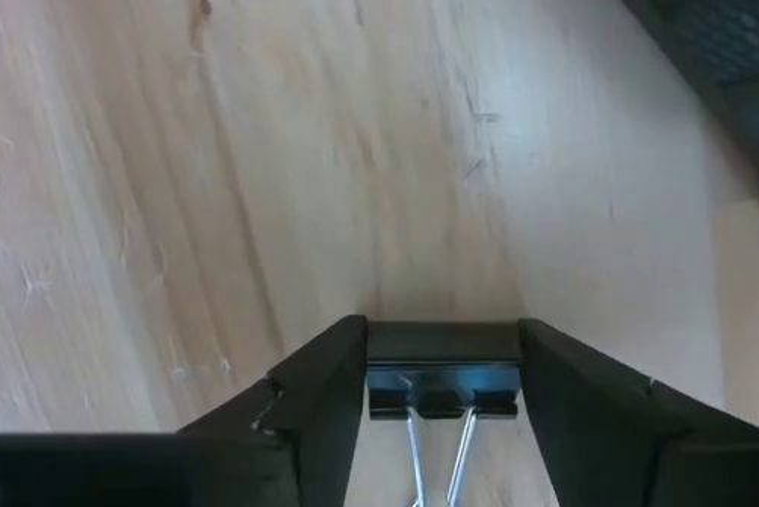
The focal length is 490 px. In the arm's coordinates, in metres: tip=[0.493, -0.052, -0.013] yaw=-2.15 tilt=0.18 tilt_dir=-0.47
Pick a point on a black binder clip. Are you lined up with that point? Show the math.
Black binder clip: pixel (443, 368)
Spot straight below the gripper: (443, 334)
Error right in the picture ~ -0.002 m
Error up in the picture ~ -0.001 m
Picture right, in the arm's axes = (cos(yaw), sin(yaw)) = (cos(-2.15), sin(-2.15)) = (-0.547, -0.837)
Picture up, in the arm's axes = (-sin(yaw), cos(yaw)) = (0.837, -0.547)
Move = error right * picture right + error up * picture up = -0.002 * (-0.547, -0.837) + (-0.001) * (0.837, -0.547) = (0.000, 0.002) m
Goal = tip + move = (0.493, -0.052) + (0.000, 0.002) = (0.493, -0.050) m
Distance to move = sqrt(0.000**2 + 0.002**2) = 0.002 m
Lined up (within 0.02 m)? 0.002 < 0.02, so yes
